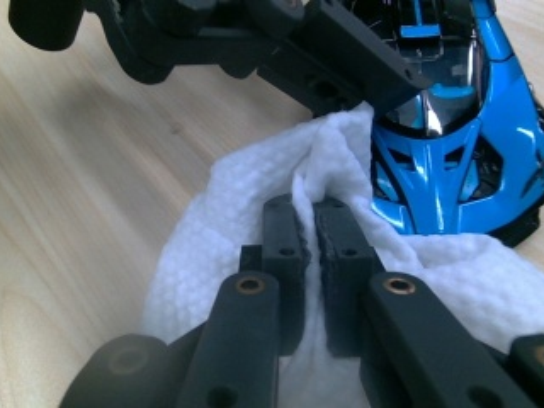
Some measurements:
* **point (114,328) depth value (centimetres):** 11.1
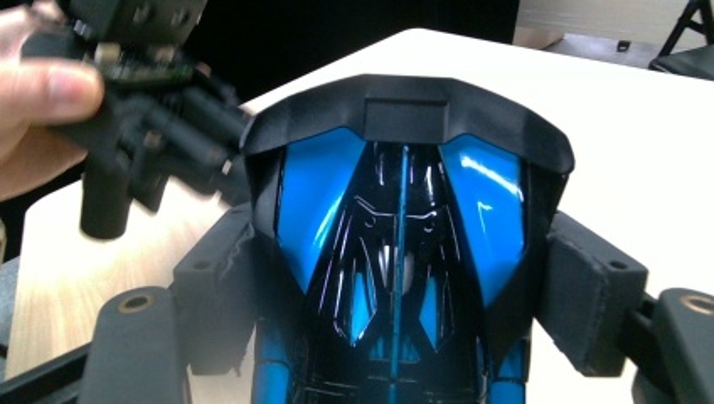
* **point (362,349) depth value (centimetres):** 7.7
